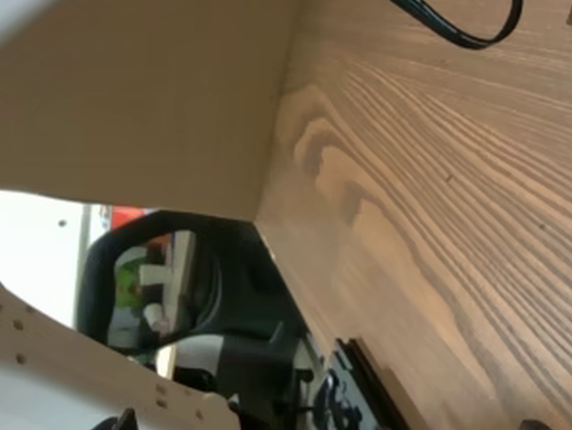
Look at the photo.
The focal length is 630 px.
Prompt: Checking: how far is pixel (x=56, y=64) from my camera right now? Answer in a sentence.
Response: Pixel (x=56, y=64) is at a depth of 80.2 cm.

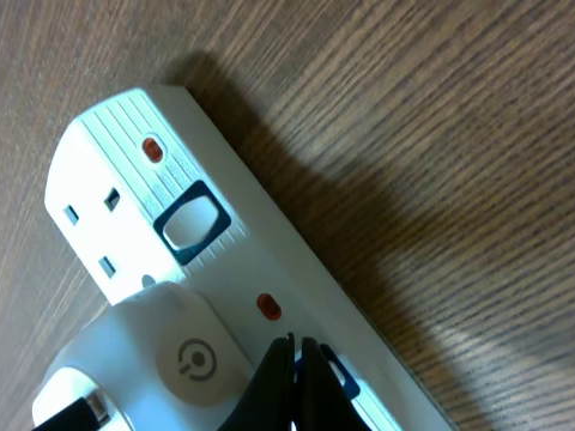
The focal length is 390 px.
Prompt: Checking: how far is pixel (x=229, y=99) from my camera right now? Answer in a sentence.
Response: Pixel (x=229, y=99) is at a depth of 11.6 cm.

